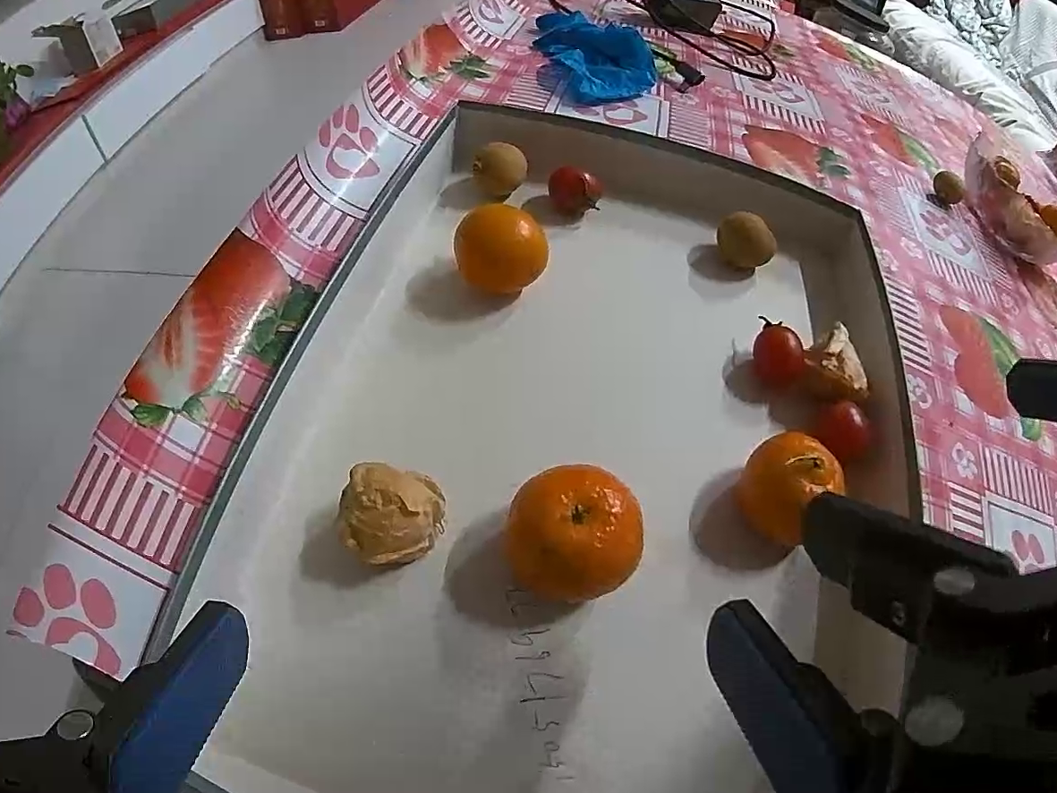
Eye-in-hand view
How much is the width of the wrinkled tan walnut located at <392, 511>? Answer in a sentence.

For the wrinkled tan walnut located at <392, 511>, the width is 3.0 cm.

distance from camera to the wrinkled tan walnut located at <392, 511>? Answer in a sentence.

The distance from the camera to the wrinkled tan walnut located at <392, 511> comes out to 14.4 cm.

Please compute the straight-line distance between the white tray located at <402, 729> and the wrinkled tan walnut located at <392, 511>. Reply in plain English.

Straight-line distance, the white tray located at <402, 729> to the wrinkled tan walnut located at <392, 511>: 6.3 cm.

The red tomato located at <780, 362> and the white tray located at <402, 729>: which one is nearer to the camera? Answer in a sentence.

Depth-wise, of the red tomato located at <780, 362> and the white tray located at <402, 729>, the nearer is the white tray.

